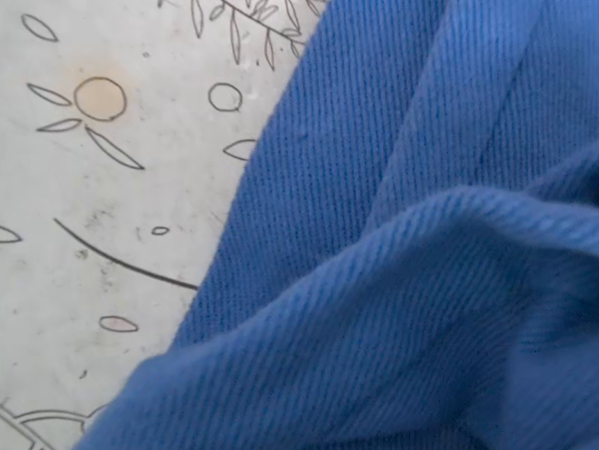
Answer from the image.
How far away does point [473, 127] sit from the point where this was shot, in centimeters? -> 8.8 centimeters
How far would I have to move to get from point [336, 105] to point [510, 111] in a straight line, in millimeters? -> 35 millimeters
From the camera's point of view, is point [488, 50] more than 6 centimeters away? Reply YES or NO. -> YES
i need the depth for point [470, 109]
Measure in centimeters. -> 8.8 centimeters
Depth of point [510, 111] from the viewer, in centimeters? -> 8.8 centimeters
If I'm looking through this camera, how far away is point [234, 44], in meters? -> 0.103 meters
